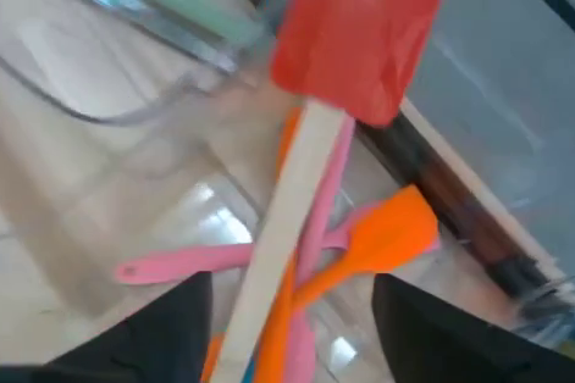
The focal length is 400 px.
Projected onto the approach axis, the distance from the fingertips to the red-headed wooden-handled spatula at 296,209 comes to 0.08 m.
